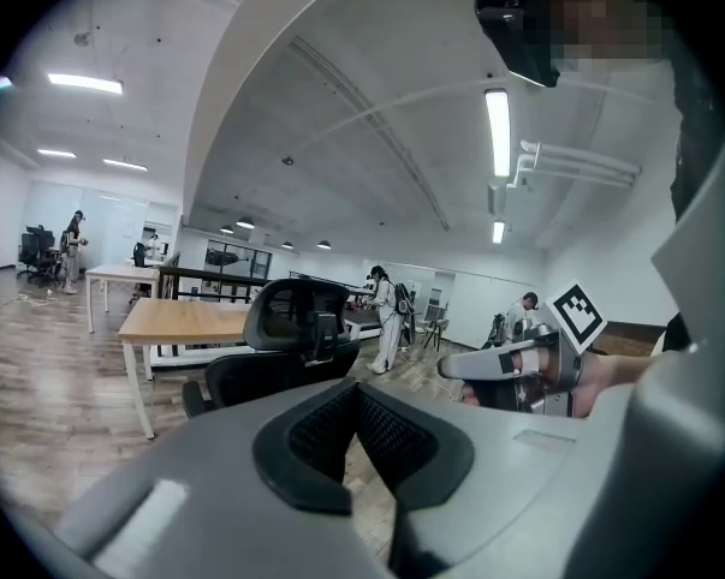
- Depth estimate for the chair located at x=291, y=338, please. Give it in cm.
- roughly 43.1 centimeters
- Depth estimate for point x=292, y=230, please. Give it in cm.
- roughly 638.4 centimeters
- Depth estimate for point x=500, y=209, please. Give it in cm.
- roughly 241.5 centimeters
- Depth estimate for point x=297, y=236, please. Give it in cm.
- roughly 644.5 centimeters
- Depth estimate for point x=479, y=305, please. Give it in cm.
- roughly 489.5 centimeters
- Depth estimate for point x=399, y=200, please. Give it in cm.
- roughly 442.5 centimeters
